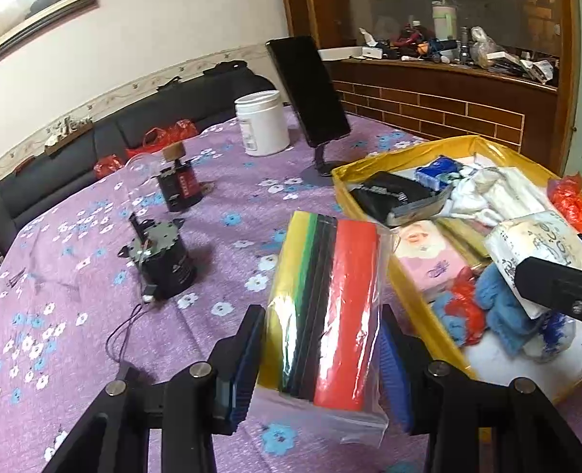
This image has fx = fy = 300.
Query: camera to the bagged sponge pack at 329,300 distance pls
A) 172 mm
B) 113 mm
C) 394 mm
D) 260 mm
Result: B
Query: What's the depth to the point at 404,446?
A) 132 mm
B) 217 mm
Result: A
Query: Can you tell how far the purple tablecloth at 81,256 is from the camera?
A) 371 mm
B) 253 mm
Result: A
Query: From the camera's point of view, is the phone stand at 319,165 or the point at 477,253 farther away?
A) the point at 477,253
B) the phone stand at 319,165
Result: B
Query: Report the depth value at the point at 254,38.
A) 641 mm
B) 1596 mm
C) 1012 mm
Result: B
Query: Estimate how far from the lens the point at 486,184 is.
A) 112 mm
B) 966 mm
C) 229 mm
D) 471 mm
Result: C
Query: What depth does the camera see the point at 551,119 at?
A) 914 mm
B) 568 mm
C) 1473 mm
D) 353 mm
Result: B
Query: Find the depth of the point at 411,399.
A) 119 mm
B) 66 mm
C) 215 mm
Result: B
